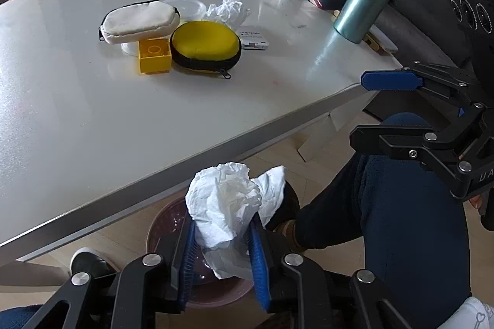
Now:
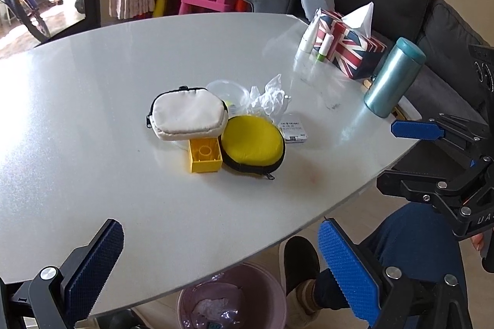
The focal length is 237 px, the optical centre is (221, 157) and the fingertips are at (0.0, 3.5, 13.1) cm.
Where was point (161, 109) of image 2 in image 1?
[113, 18]
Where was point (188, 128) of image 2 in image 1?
[136, 28]
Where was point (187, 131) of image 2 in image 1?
[135, 31]
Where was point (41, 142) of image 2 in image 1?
[4, 72]
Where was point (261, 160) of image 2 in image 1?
[213, 54]
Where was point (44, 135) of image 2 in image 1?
[7, 67]
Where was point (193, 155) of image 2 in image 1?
[141, 54]
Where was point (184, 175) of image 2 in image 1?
[133, 78]
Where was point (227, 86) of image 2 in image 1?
[183, 2]
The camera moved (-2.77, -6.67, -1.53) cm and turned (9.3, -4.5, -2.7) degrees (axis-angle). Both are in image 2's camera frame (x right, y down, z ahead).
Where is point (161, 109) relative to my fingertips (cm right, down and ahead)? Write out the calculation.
Match in image 1: (113, 18)
Lens distortion: too large to triangulate
Estimated depth ~ 25.2 cm
Right of the camera ~ -6.6 cm
Down from the camera ~ -5.3 cm
Offset = (right, down, depth) - fingertips = (-6.6, -5.3, 25.2) - (0.0, 3.5, 13.1) = (-6.6, -8.8, 12.1) cm
Would the fingertips close on that exact spot? no
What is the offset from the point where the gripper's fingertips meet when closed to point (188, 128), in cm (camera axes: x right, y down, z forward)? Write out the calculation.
Match in image 1: (136, 28)
Lens distortion: too large to triangulate
Estimated depth ~ 23.6 cm
Right of the camera = (x - centre x) * depth / focal length = (188 - 221) * 23.6 / 237 = -3.3 cm
Down from the camera = (y - centre y) * depth / focal length = (128 - 157) * 23.6 / 237 = -2.9 cm
Offset = (right, down, depth) - fingertips = (-3.3, -2.9, 23.6) - (0.0, 3.5, 13.1) = (-3.3, -6.4, 10.5) cm
Would the fingertips close on that exact spot? no
